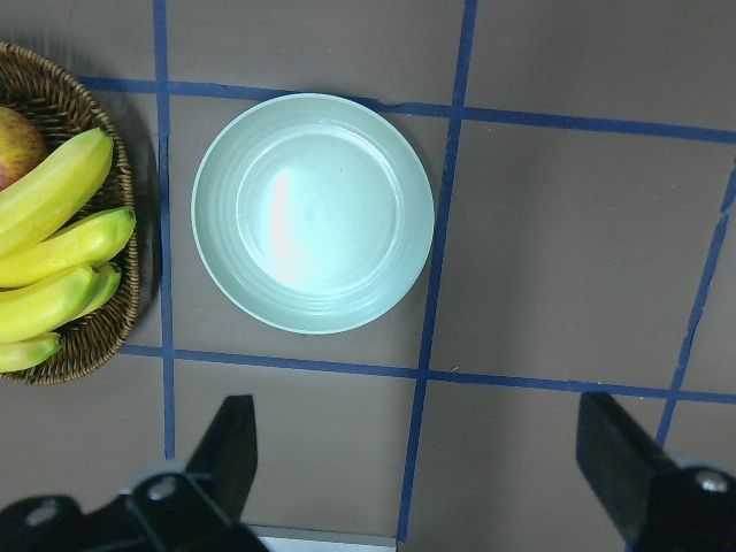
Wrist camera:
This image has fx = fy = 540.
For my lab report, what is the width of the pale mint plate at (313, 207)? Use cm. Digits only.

19.6

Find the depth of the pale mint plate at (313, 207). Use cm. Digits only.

45.5

